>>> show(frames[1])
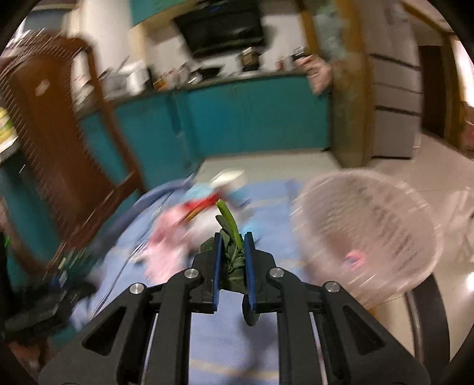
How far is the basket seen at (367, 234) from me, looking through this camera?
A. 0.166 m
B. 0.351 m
B
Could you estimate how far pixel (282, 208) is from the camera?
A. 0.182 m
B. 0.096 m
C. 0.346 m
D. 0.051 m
C
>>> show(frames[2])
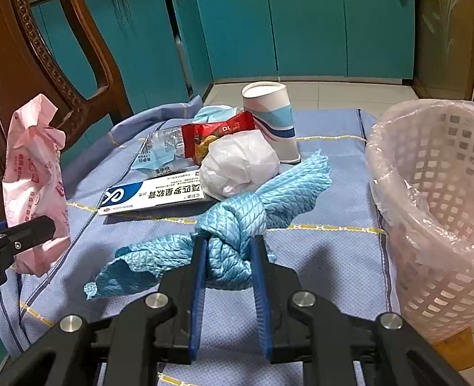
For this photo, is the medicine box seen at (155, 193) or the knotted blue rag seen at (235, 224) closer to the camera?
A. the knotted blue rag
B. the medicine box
A
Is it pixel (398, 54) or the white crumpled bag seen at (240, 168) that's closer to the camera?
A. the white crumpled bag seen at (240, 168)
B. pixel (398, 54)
A
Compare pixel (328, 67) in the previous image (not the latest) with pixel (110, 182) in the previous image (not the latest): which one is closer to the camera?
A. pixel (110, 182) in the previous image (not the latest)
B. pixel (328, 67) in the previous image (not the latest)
A
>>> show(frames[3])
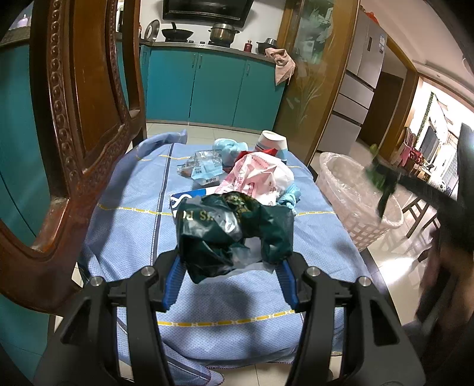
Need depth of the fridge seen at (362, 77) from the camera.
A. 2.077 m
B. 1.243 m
B
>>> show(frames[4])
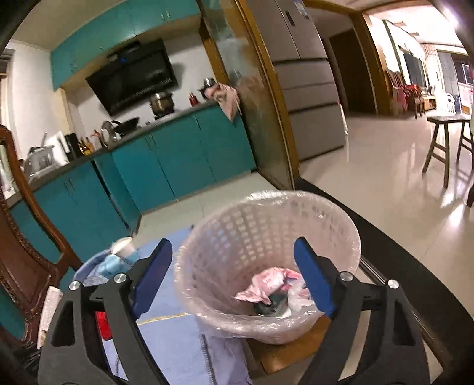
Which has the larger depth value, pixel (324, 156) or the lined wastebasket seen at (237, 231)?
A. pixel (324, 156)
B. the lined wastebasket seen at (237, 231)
A
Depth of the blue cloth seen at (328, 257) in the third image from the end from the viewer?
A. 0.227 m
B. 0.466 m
A
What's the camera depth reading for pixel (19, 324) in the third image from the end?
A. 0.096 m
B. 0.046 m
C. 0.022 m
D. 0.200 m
D
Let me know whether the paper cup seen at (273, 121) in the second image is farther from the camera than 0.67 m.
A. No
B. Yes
A
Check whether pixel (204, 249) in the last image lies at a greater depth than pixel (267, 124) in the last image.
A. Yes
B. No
B
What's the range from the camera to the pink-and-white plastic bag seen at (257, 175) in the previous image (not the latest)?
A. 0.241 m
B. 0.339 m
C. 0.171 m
A
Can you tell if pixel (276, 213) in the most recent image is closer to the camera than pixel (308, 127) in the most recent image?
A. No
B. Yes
B
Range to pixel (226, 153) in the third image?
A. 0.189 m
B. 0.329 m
B
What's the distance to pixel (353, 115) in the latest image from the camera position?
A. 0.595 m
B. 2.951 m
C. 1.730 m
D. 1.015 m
B
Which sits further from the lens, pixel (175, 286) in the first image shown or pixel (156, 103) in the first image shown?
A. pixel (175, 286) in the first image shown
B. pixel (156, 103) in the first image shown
B
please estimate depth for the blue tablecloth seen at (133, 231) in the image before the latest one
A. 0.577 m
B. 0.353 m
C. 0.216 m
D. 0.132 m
C
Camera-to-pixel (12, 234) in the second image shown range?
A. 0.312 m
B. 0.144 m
B
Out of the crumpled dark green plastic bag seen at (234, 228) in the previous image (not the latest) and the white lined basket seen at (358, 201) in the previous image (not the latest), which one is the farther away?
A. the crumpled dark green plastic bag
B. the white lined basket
B
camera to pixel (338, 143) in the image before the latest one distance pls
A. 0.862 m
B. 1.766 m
B
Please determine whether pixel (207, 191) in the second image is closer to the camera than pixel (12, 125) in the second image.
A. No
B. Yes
A
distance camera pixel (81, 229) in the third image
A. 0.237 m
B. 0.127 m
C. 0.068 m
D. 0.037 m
B
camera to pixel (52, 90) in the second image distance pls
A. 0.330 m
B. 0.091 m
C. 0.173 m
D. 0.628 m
A
